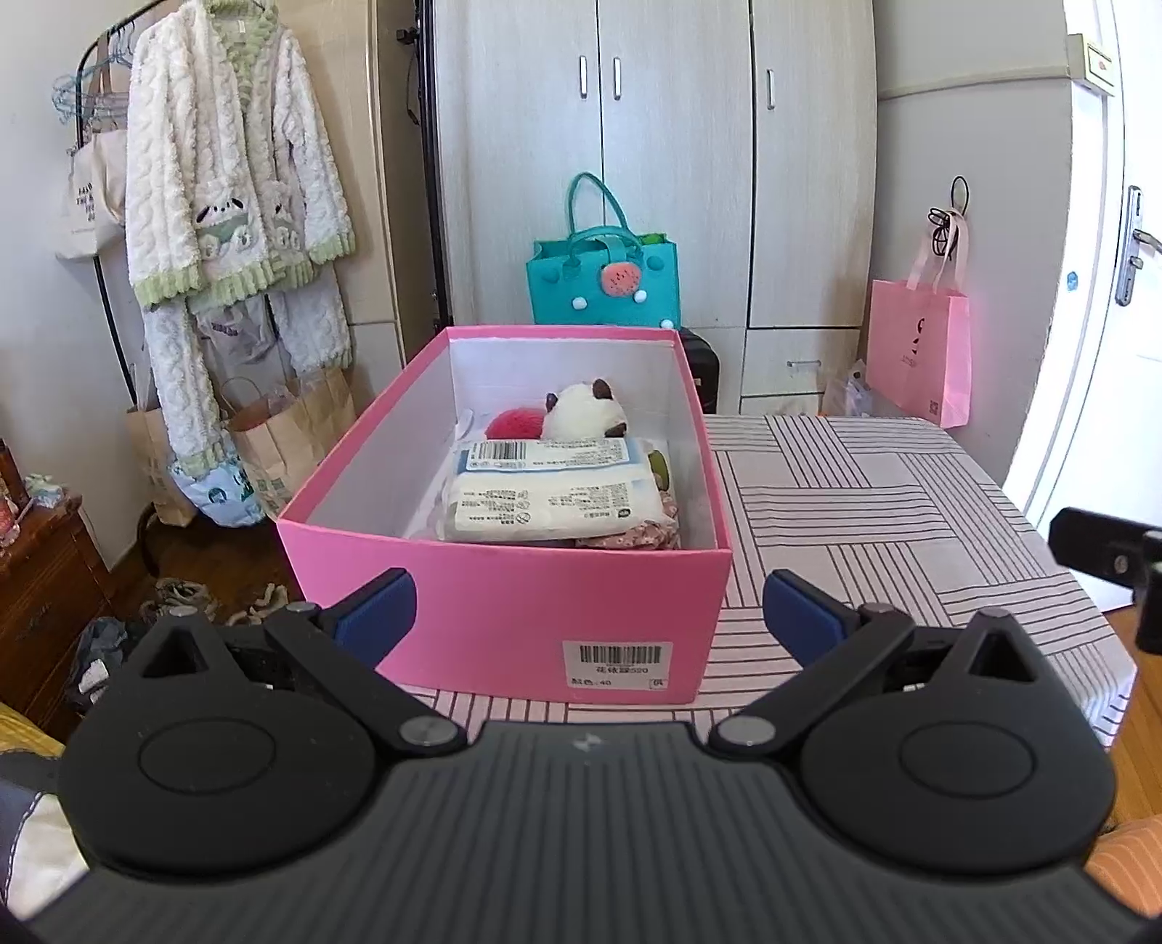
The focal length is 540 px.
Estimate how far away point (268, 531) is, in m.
1.384
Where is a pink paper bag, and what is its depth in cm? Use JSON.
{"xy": [917, 332], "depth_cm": 95.6}
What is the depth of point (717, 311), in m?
1.260
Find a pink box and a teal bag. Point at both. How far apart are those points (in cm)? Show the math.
Pink box: pixel (502, 614), depth: about 22.7 cm
Teal bag: pixel (607, 273), depth: about 99.1 cm
Difference across the image: about 41.0 cm
Depth difference = 99.1 - 22.7 = 76.4 cm
Straight-line distance = sqrt(difference across the image^2 + depth difference^2) = sqrt(41.0^2 + 76.4^2) = 86.7 cm
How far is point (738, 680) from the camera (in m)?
0.273
